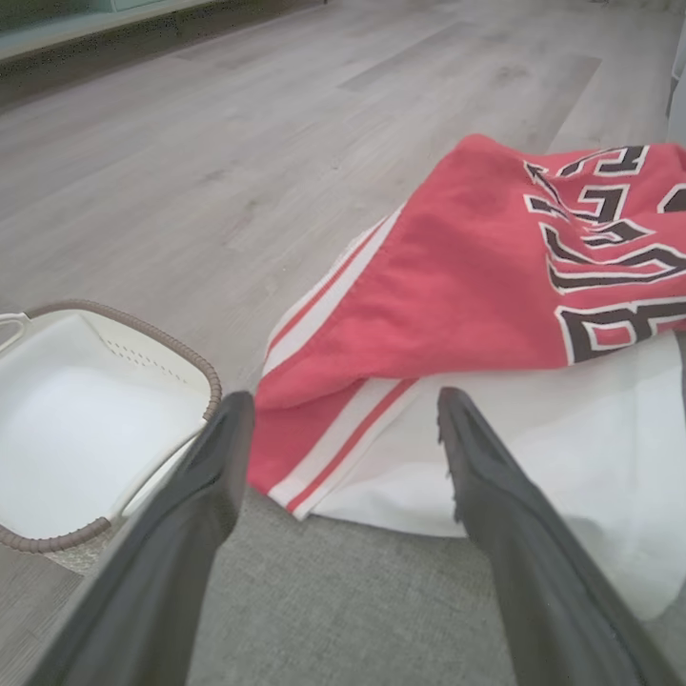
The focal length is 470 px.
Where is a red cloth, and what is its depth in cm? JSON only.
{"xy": [548, 255], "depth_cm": 16.9}
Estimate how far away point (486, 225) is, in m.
0.169
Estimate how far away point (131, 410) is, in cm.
52.8
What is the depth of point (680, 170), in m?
0.215
